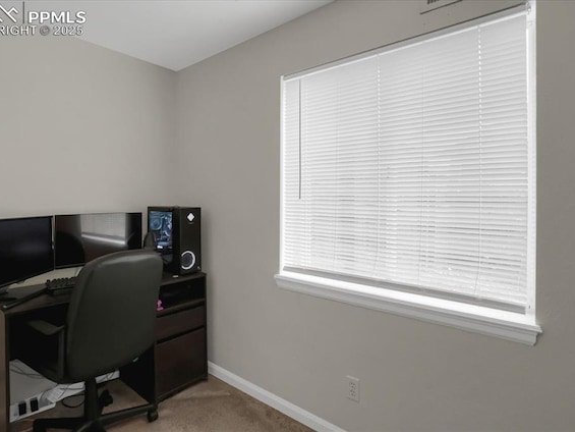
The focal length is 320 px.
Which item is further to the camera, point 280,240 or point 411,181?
point 280,240

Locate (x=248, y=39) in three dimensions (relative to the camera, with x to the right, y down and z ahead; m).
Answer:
(-0.28, -1.26, 2.29)

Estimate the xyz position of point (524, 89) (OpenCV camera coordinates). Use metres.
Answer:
(0.98, -0.52, 1.34)

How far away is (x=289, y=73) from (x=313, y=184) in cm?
74

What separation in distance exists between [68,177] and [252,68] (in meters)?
1.53

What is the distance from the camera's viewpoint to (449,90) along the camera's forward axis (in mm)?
1523

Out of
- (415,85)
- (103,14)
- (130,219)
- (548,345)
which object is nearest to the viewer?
(548,345)

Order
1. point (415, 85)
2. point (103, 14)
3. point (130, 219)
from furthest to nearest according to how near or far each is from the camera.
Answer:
1. point (130, 219)
2. point (103, 14)
3. point (415, 85)

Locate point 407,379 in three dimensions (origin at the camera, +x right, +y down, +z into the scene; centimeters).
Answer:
(60, 82, 162)

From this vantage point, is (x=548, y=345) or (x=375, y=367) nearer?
(x=548, y=345)

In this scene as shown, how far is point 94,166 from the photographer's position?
2427 mm

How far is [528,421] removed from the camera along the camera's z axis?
4.30 ft

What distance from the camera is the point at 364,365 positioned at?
1.77 m

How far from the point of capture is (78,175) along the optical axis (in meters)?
2.34

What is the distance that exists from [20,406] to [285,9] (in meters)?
2.99

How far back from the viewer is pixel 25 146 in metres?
2.08

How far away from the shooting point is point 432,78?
5.15 ft

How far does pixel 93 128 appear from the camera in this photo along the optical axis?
242 cm

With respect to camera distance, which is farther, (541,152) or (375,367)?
(375,367)

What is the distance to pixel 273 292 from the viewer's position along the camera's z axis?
2.19 meters

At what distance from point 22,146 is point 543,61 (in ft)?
9.32

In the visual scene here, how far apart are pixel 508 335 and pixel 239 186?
1793mm

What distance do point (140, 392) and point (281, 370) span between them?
1031mm
